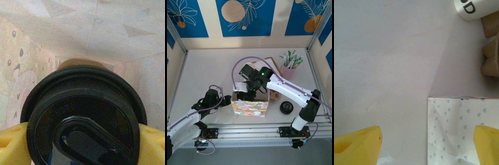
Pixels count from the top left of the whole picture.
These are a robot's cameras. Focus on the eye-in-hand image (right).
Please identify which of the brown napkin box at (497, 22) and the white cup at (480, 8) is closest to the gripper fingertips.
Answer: The white cup.
